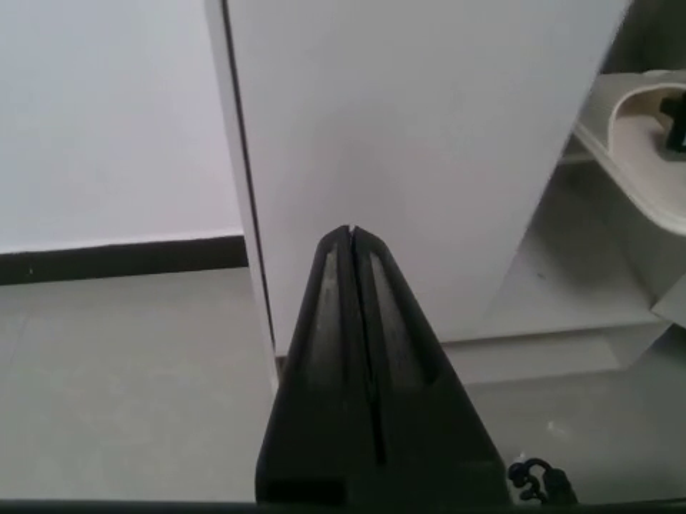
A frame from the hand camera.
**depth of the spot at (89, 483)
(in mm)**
475

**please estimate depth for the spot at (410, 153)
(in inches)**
11.7

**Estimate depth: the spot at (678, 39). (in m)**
0.473

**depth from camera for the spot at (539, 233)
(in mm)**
572

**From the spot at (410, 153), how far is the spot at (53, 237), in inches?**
19.5

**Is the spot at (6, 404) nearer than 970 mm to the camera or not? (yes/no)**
yes

